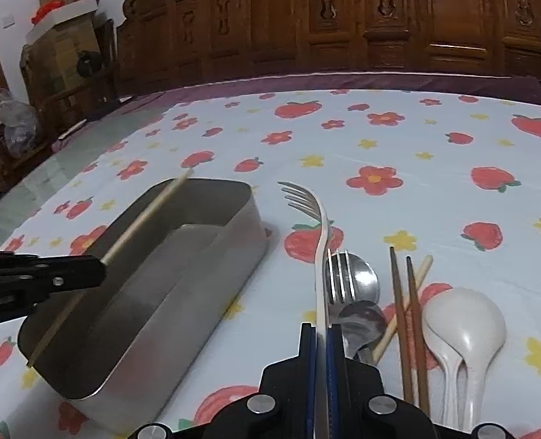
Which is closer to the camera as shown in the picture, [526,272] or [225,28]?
[526,272]

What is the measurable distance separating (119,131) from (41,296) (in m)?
0.735

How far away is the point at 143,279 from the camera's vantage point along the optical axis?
0.301 meters

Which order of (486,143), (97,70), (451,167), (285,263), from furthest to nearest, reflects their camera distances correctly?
1. (97,70)
2. (486,143)
3. (451,167)
4. (285,263)

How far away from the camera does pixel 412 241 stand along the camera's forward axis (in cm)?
26.2

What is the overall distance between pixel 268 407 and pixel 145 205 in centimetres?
28.1

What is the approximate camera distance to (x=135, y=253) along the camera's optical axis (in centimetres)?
31.5

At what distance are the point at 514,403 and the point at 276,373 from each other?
0.151 metres

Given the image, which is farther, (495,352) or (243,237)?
(243,237)

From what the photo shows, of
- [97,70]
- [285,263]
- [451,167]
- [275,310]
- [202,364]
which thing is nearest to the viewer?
[202,364]

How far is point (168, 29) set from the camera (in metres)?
1.540

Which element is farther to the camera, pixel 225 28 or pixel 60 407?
pixel 225 28

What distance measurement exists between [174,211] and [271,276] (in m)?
0.134

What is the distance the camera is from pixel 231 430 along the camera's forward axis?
6.7 centimetres

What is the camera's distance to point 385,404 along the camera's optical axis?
0.072m

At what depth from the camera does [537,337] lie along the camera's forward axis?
16.3 cm

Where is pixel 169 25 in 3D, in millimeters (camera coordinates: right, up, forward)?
(-541, 984, 1530)

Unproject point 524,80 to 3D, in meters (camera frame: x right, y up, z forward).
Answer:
(0.787, 0.478, 0.836)

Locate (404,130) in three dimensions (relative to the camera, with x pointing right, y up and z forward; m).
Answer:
(0.173, 0.120, 0.427)

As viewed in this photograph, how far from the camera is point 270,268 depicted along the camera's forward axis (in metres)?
0.277

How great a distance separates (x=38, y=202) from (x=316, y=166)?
0.549m

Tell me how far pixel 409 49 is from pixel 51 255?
1.183 m

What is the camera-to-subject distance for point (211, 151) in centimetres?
50.5
